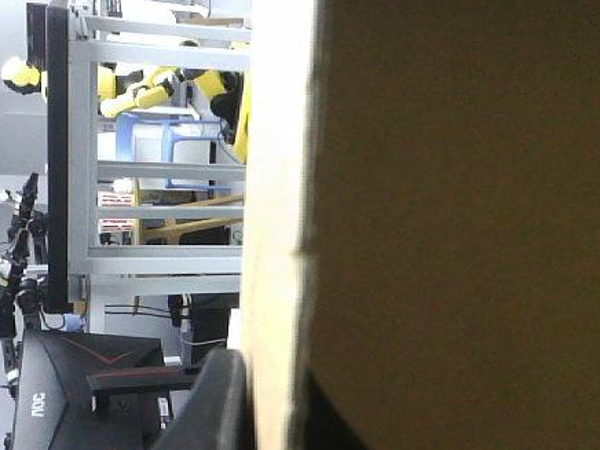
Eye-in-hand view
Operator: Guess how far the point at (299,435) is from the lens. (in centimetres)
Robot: Estimated at 8.4cm.
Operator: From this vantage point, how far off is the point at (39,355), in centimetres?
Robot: Looks like 173.1cm.
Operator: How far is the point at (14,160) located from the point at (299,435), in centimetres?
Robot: It's about 579.5cm.
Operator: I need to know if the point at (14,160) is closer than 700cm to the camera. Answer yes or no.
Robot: Yes
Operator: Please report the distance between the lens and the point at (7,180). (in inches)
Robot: Roughly 212.8in from the viewpoint.
